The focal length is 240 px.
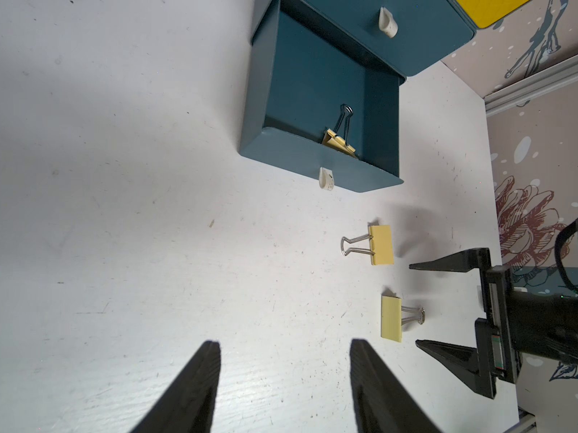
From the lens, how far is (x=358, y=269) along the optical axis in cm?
32.6

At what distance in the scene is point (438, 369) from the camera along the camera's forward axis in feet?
1.284

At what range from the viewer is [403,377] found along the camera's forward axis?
0.345m

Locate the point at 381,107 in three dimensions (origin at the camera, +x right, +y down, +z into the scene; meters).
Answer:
(0.126, -0.140, 0.331)

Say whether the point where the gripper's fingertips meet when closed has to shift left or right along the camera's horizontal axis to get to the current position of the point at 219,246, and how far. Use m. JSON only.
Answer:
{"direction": "left", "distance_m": 0.065}

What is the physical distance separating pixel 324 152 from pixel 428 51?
0.163 m

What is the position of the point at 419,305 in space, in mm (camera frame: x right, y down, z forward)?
(205, 131, 387)

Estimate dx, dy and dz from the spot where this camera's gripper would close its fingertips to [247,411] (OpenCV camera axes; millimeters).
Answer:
(-37, 119, 130)

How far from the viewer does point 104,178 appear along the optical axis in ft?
0.621

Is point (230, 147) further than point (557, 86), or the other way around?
point (557, 86)

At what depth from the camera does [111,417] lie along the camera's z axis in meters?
0.175

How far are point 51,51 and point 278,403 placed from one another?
343mm

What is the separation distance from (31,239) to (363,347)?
0.218 m

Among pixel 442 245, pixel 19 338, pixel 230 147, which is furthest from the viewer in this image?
pixel 442 245

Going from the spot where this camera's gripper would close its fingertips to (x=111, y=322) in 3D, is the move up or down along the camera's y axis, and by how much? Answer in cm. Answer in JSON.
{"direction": "down", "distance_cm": 2.5}

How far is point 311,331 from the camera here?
0.273 metres

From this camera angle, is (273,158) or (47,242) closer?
(47,242)

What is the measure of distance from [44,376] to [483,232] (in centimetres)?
70.5

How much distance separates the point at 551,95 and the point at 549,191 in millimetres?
225

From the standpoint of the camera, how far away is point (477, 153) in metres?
0.586

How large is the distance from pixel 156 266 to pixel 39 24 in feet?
0.636

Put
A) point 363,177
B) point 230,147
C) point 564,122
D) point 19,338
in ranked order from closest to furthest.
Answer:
point 19,338, point 230,147, point 363,177, point 564,122

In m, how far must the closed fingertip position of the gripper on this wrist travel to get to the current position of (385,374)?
0.037

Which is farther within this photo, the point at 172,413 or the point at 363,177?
the point at 363,177

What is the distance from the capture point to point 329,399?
274 millimetres

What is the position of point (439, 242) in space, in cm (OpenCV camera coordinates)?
(27.1, 4.3, 44.3)

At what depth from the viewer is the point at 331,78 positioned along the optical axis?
1.104 feet
